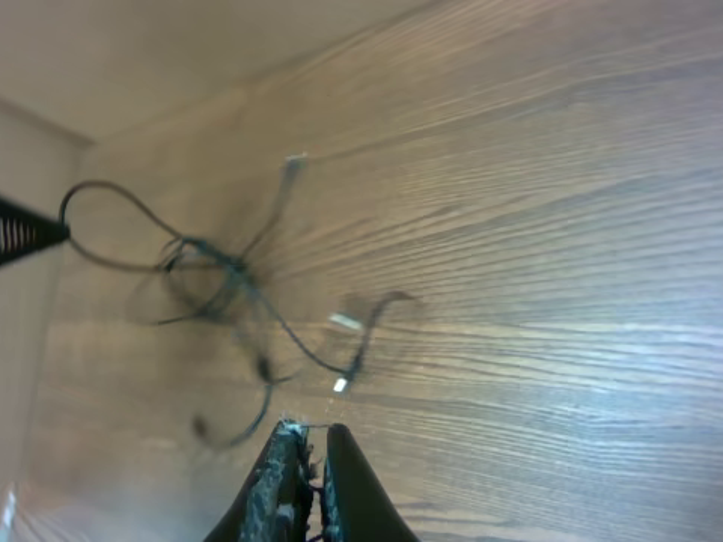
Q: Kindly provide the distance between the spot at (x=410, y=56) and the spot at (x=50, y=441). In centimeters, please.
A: ~86.6 centimeters
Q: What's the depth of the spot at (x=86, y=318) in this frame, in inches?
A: ~33.5 inches
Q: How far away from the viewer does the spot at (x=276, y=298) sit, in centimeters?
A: ~60.8 centimeters
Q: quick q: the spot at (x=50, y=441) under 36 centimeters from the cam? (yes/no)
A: no
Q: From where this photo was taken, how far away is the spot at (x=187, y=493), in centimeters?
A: ~61.8 centimeters
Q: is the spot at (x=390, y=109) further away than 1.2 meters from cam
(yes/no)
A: no
